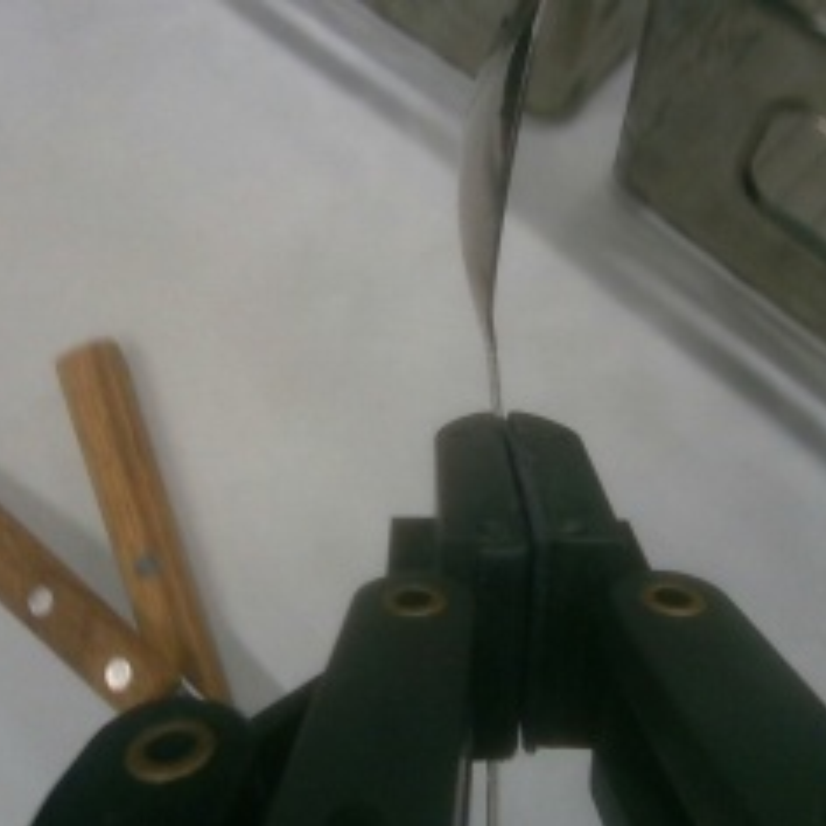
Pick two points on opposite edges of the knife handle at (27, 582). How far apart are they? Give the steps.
Actual size ≈ 1.5 cm
Edge pixels: (5, 607), (52, 556)
Size in the image = sqrt((52 - 5)^2 + (607 - 556)^2) = 69 px
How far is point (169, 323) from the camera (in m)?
0.207
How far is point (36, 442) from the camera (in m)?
0.200
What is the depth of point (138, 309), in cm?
20.9
